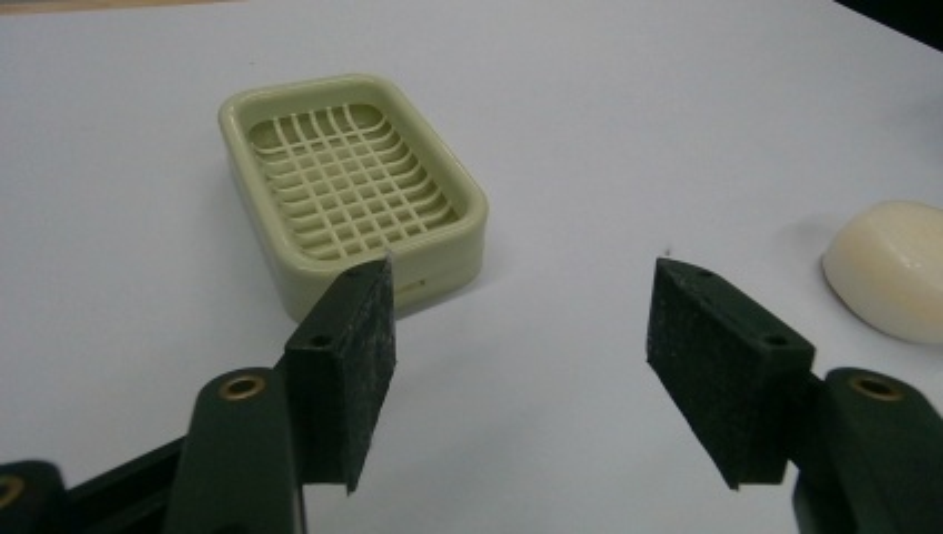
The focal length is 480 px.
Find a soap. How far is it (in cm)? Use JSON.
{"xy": [897, 272], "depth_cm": 20.3}
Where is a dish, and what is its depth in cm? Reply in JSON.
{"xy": [445, 261], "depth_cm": 18.7}
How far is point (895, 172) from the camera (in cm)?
31.4
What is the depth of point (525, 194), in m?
0.25
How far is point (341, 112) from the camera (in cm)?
24.7
